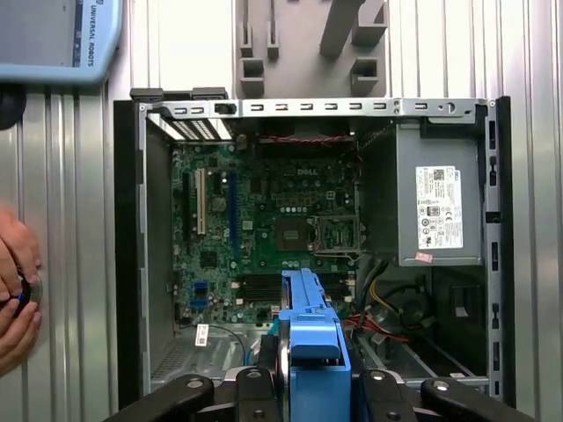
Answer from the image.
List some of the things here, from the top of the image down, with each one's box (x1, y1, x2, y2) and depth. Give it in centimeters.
1. light blue tablet: [0, 0, 122, 84], 44.9 cm
2. green motherboard: [172, 145, 362, 324], 46.4 cm

